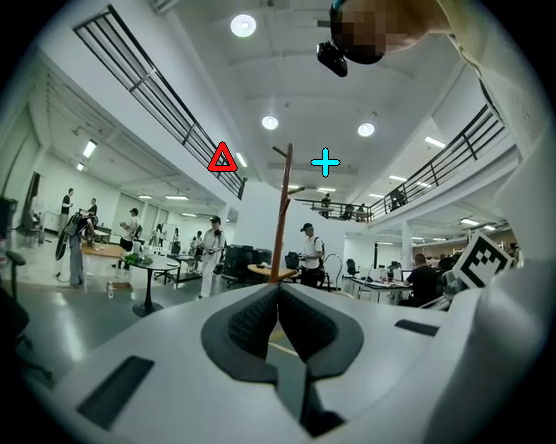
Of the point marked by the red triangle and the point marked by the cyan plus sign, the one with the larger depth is the point marked by the cyan plus sign.
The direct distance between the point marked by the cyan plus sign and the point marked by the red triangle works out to 5.11 meters.
